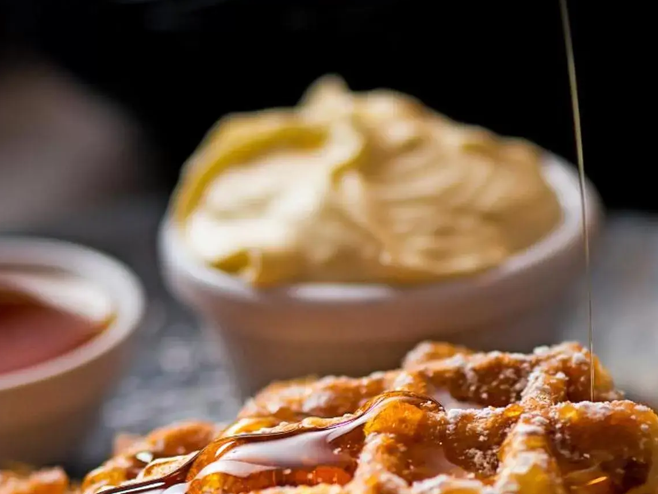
1. Is point x=161, y=16 nearer to the camera than the whipped cream in bowl seen at x=371, y=237, or the other way round? Answer in JSON.
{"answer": "whipped cream in bowl seen at x=371, y=237"}
2. For this image, determine the depth of the white ceramic bowl seen at x=387, y=310. In centimetres, please. Answer in JSON.
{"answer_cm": 42.7}
3. how far away is point x=643, y=301 from the camera in this shot
In centimetres, please. Answer in JSON.
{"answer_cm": 48.0}
4. Measure the white ceramic bowl seen at x=387, y=310 to the whipped cream in bowl seen at x=371, y=237, straight line. In centimetres, please. Answer in JSON.
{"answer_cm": 1.5}
5. What's the range from the camera to point x=203, y=389 in centimetres? Answer in JSON.
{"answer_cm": 47.5}
6. Distance of point x=628, y=47 from the lens in centimetres? Answer in JSON.
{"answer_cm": 54.3}
